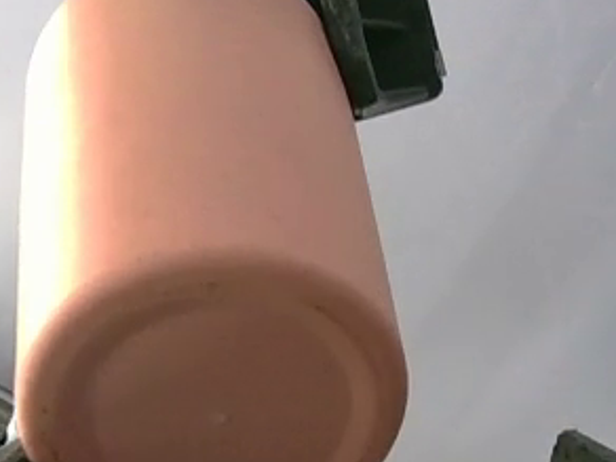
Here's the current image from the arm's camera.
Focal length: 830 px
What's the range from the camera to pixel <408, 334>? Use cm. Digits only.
75.4
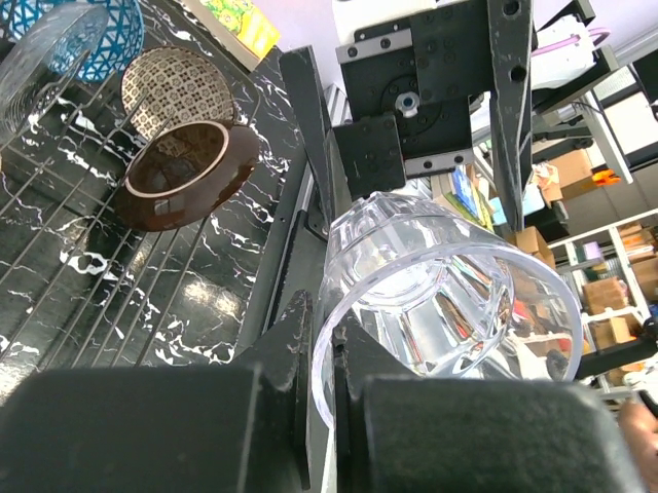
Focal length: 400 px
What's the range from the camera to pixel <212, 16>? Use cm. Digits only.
61.8
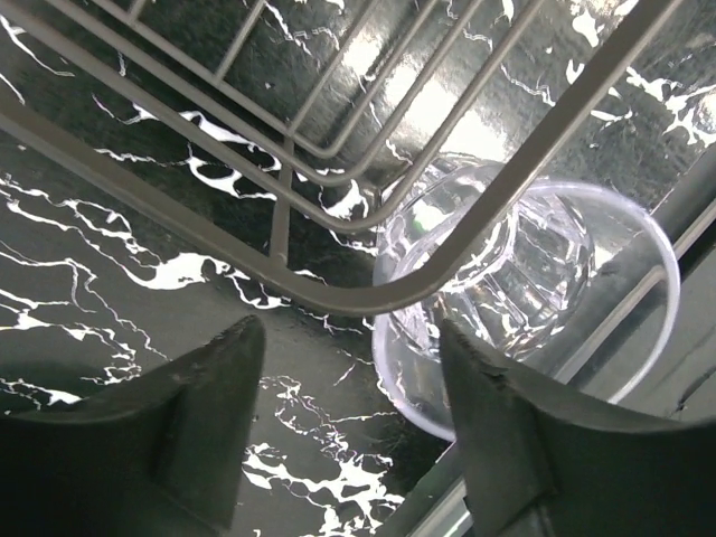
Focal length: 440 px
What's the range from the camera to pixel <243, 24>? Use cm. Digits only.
16.2
